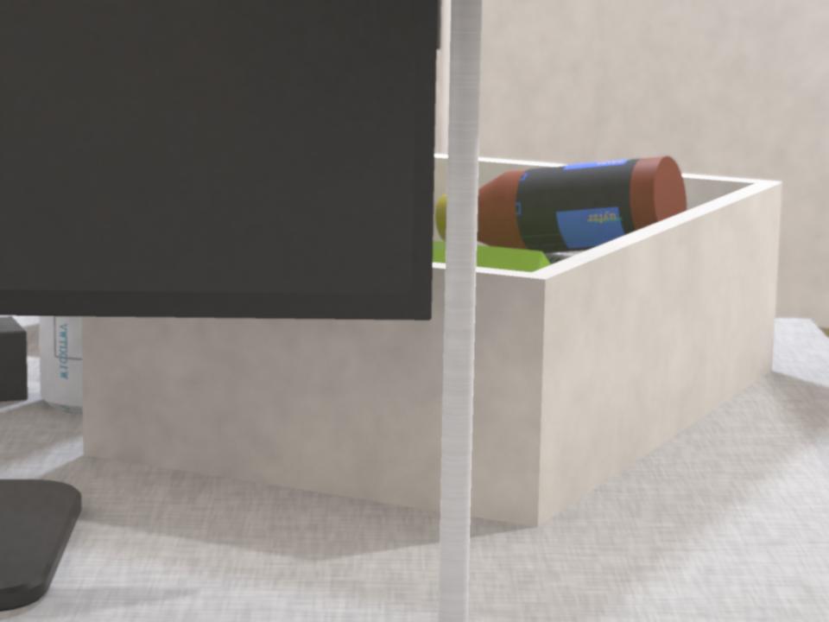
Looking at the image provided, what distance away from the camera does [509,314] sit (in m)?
1.01

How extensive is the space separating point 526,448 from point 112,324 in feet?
0.77

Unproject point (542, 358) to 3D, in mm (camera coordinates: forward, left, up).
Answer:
(1005, -60, -22)

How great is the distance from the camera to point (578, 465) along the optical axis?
106.2cm

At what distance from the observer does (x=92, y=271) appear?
943 mm

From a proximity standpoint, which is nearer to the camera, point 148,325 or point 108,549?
point 108,549

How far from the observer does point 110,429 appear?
1123 mm

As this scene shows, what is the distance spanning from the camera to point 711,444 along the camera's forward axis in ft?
3.86

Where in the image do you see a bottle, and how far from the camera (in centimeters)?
(574, 204), 125.8 centimeters

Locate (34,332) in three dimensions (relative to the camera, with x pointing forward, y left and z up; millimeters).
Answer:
(1430, 253, -14)

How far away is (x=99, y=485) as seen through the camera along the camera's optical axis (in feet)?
3.53

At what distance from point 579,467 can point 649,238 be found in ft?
0.45

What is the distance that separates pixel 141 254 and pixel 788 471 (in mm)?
382

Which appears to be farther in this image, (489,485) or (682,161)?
(682,161)

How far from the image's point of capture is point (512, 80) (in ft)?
16.93

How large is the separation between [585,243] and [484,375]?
26.6 cm

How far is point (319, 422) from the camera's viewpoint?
1.06 m

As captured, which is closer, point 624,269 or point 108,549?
point 108,549
